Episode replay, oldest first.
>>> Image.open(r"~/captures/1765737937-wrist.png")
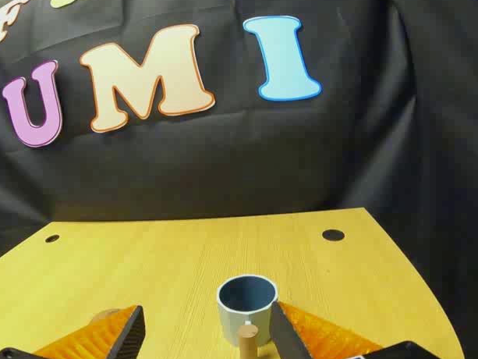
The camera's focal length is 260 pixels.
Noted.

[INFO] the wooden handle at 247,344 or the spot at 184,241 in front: the wooden handle at 247,344
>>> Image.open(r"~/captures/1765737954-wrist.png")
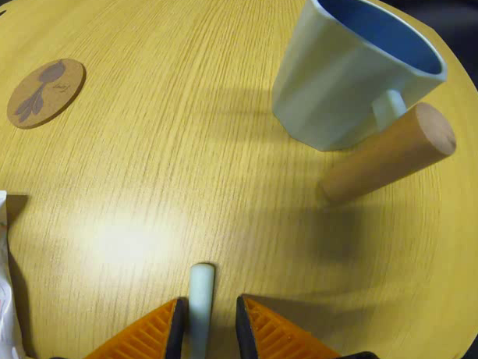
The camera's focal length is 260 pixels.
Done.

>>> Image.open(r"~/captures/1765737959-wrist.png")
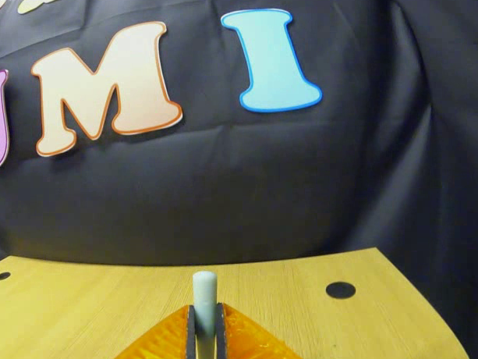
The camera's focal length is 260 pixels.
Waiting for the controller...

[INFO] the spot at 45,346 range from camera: 8.6 inches
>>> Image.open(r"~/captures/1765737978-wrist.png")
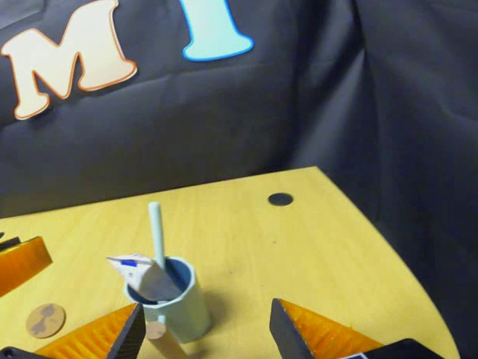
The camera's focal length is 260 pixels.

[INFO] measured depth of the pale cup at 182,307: 8.0 inches
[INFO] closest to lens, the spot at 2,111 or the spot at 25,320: the spot at 25,320
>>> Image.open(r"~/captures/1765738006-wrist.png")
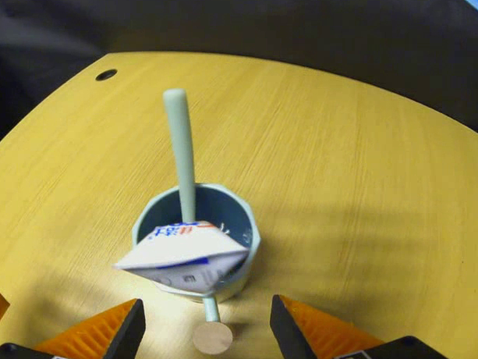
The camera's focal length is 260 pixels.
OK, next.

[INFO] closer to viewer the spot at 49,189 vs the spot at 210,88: the spot at 49,189
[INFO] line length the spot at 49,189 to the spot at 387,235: 17.9 inches
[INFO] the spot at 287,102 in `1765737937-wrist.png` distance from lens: 25.9 inches
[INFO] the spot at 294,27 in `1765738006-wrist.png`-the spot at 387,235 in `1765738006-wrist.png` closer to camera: the spot at 387,235 in `1765738006-wrist.png`
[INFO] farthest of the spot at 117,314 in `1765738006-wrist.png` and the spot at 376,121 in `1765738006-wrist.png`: the spot at 376,121 in `1765738006-wrist.png`
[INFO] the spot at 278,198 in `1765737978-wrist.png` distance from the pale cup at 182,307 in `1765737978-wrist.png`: 14.9 inches
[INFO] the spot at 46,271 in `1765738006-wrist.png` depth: 8.4 inches
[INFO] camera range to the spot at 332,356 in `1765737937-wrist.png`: 3.0 inches
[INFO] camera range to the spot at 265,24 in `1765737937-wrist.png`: 23.4 inches
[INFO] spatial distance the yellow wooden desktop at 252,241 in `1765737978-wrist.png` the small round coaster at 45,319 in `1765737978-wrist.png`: 15.2 inches
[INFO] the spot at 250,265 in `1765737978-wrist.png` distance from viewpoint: 14.0 inches
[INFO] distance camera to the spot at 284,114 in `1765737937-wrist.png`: 26.2 inches
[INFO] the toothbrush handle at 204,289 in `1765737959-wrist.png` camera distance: 5.0 inches
